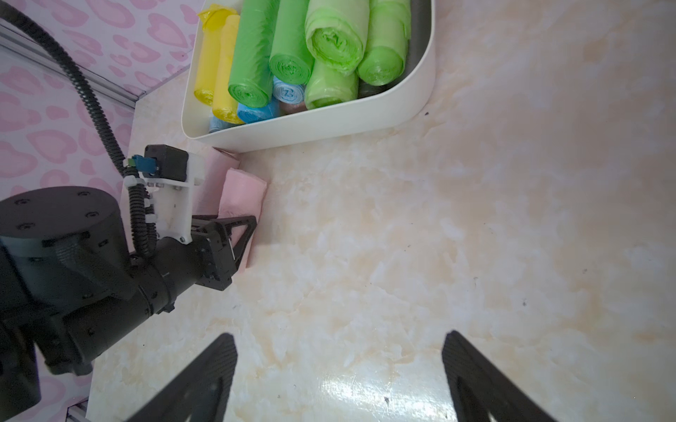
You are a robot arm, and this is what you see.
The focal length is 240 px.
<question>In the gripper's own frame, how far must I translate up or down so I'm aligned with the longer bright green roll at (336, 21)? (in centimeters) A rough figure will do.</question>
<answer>13 up</answer>
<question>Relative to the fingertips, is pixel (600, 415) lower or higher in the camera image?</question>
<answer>lower</answer>
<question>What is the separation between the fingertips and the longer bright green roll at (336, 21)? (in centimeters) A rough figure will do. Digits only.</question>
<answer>21</answer>
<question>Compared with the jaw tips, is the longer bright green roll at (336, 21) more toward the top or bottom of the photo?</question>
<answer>top</answer>
